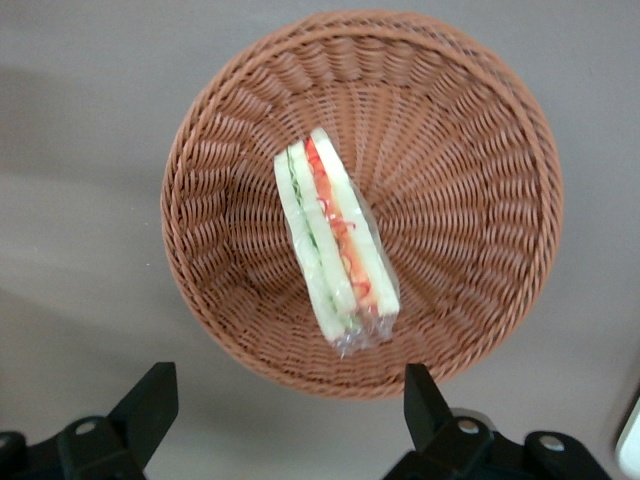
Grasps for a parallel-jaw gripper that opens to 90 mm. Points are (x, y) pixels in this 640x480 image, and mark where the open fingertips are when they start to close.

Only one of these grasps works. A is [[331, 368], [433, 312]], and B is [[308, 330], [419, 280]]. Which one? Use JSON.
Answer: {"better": "B", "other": "slips"}

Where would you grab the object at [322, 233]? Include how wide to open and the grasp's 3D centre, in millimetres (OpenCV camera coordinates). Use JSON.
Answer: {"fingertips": [[299, 313], [408, 251]], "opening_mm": 81, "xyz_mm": [19, 24, 248]}

